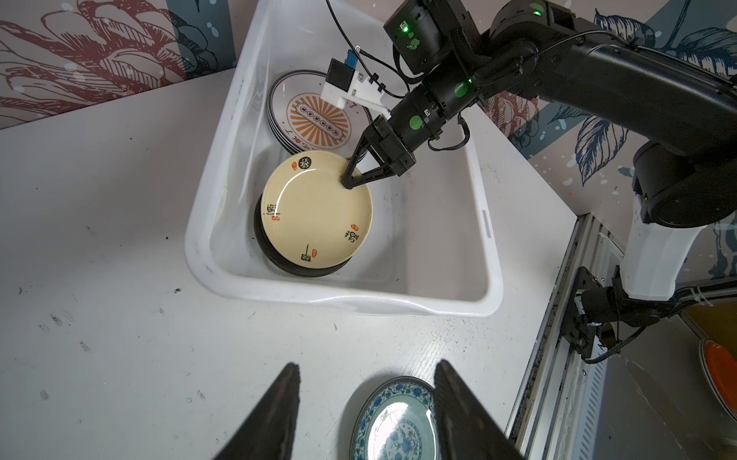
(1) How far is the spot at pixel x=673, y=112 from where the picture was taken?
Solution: 23.4 cm
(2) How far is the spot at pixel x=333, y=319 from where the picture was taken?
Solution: 35.4 cm
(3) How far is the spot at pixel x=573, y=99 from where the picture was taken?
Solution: 25.1 cm
